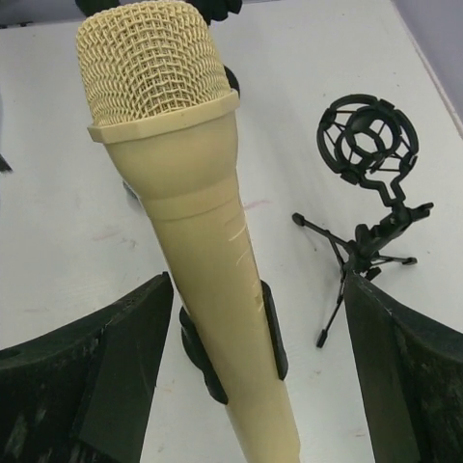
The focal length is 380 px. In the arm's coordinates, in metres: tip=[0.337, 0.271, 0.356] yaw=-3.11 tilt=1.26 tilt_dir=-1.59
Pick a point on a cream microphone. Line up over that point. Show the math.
Cream microphone: pixel (160, 96)
Going straight down, the gripper lands at: (258, 283)
Error right in the image ~ -0.033 m
Error up in the image ~ 0.041 m
Image right, in the arm's axes = (cos(yaw), sin(yaw)) = (cos(-3.11), sin(-3.11)) = (-1.000, -0.032)
Image up, in the arm's axes = (-sin(yaw), cos(yaw)) = (0.032, -1.000)
Move = error right * image right + error up * image up = -0.033 * (-1.000, -0.032) + 0.041 * (0.032, -1.000) = (0.034, -0.040) m
Goal = tip + move = (0.337, 0.271) + (0.034, -0.040) = (0.371, 0.231) m
Distance to move = sqrt(0.034**2 + (-0.040)**2) = 0.052 m
Lined up to begin with (within 0.02 m)? 0.052 >= 0.02, so no
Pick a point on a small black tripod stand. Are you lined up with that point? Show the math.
Small black tripod stand: pixel (364, 260)
Going straight down, the gripper lands at: (258, 283)
Error right in the image ~ 0.142 m
Error up in the image ~ 0.093 m
Image right, in the arm's axes = (cos(yaw), sin(yaw)) = (cos(-3.11), sin(-3.11)) = (-1.000, -0.032)
Image up, in the arm's axes = (-sin(yaw), cos(yaw)) = (0.032, -1.000)
Move = error right * image right + error up * image up = 0.142 * (-1.000, -0.032) + 0.093 * (0.032, -1.000) = (-0.139, -0.098) m
Goal = tip + move = (0.337, 0.271) + (-0.139, -0.098) = (0.198, 0.173) m
Distance to move = sqrt((-0.139)**2 + (-0.098)**2) = 0.170 m
Lined up (within 0.02 m)? 0.170 >= 0.02, so no
